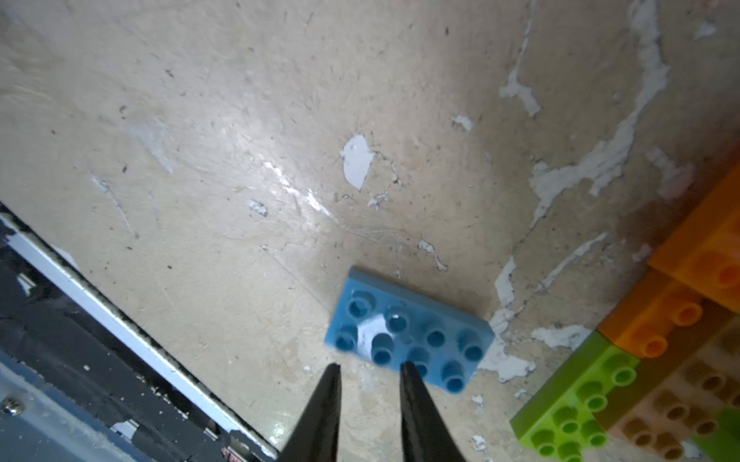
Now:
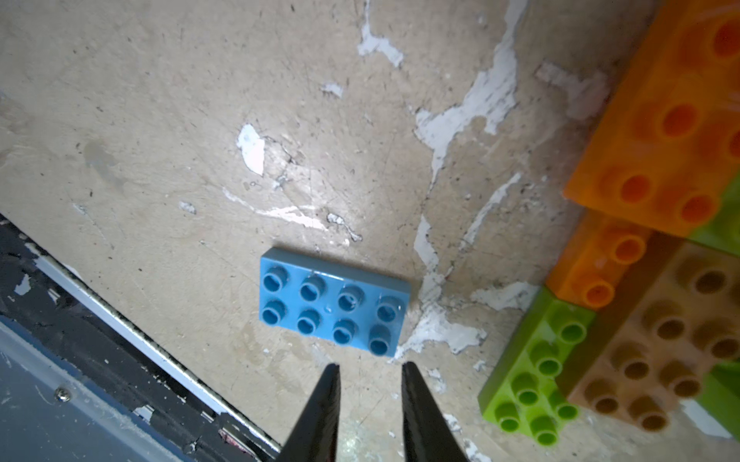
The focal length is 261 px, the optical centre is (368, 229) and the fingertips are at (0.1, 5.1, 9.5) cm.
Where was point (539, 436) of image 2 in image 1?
[568, 460]
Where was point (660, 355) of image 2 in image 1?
[695, 402]
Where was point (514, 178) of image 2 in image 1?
[600, 236]
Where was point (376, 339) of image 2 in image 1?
[455, 377]
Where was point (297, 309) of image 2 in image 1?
[372, 333]
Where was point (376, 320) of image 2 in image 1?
[455, 356]
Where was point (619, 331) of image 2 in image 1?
[666, 379]
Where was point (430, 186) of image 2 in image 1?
[527, 231]
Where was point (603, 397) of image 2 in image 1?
[643, 433]
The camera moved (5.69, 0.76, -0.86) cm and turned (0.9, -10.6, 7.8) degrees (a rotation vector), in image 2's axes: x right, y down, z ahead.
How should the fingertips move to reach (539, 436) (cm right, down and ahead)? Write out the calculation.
Same point in image 1: (568, 460)
Lens distortion: small
Corrected for the turn = (568, 460) rotated by (-0.9, 10.6, -7.8) degrees = (703, 476)
Disparity in x = 703 - 539 = 164 px
Pixels from centre = 703 - 368 = 335 px
Depth = (focal length * move right - pixels from centre * move ahead) / disparity = (261 * 5.69 - 335 * (-0.86)) / 164 = (1485.09 - (-288.1)) / 164 = 1773.19 / 164 = 10.8 cm
Right of the camera ~ 7.1 cm
Down from the camera ~ 8.0 cm
From the fingertips = (right, down, depth) - fingertips = (7.1, 8.0, 10.8) - (0.1, 5.1, 9.5) = (7.0, 2.9, 1.3) cm
If I closed now, would that point be between the fingertips? no
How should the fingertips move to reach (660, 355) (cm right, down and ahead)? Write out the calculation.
Same point in image 1: (695, 402)
Lens distortion: small
Corrected for the turn = (695, 402) rotated by (-0.9, 10.6, -7.8) degrees = (898, 402)
Disparity in x = 898 - 660 = 238 px
Pixels from centre = 898 - 368 = 530 px
Depth = (focal length * move right - pixels from centre * move ahead) / disparity = (261 * 5.69 - 530 * (-0.86)) / 238 = (1485.09 - (-455.8)) / 238 = 1940.89 / 238 = 8.2 cm
Right of the camera ~ 9.2 cm
Down from the camera ~ 3.7 cm
From the fingertips = (right, down, depth) - fingertips = (9.2, 3.7, 8.2) - (0.1, 5.1, 9.5) = (9.1, -1.4, -1.3) cm
If I closed now, would that point be between the fingertips? no
